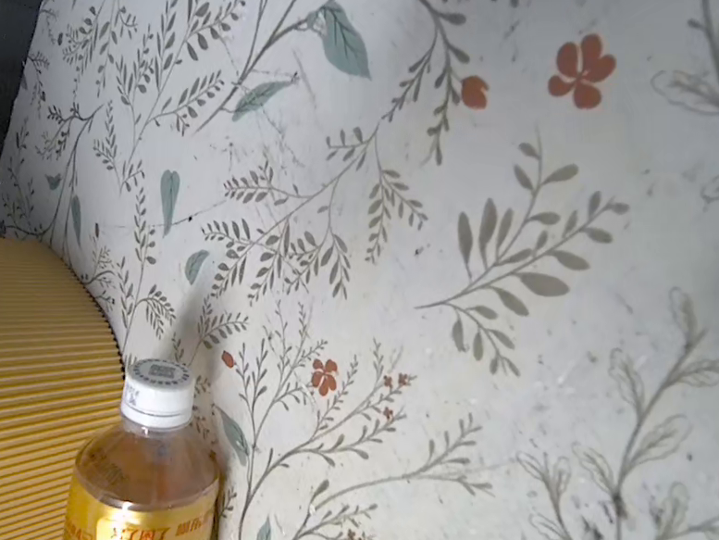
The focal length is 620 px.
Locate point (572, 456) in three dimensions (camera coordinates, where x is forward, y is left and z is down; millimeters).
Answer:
(171, -56, 48)

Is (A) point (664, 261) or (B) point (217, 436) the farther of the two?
(B) point (217, 436)

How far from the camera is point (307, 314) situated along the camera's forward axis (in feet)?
0.799

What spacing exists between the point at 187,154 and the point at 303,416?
135 millimetres

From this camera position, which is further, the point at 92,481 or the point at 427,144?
the point at 92,481

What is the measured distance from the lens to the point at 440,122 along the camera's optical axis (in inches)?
7.87

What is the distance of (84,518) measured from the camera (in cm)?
24.5

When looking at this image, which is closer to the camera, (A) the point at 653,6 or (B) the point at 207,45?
(A) the point at 653,6

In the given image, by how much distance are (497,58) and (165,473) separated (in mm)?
194

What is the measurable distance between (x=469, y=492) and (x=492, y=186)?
8.7 cm

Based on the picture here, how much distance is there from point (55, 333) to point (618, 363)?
0.290 m

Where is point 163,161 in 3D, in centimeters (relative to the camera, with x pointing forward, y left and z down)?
(31.6, 10.2, -5.1)

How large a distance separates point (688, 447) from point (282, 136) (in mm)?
172

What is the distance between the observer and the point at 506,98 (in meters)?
0.185

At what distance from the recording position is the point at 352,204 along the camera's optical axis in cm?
22.6

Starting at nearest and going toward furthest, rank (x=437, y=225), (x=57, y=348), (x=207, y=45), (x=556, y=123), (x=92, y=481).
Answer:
(x=556, y=123) < (x=437, y=225) < (x=92, y=481) < (x=207, y=45) < (x=57, y=348)

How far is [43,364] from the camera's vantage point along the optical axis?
1.037 feet

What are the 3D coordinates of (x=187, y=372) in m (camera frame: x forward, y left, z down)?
(0.264, 0.077, 0.043)

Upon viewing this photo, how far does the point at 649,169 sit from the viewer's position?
0.522 feet

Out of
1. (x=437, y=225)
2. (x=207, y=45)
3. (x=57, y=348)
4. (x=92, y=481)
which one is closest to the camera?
(x=437, y=225)

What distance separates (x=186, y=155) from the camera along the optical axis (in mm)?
300

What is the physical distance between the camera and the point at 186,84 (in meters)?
0.299
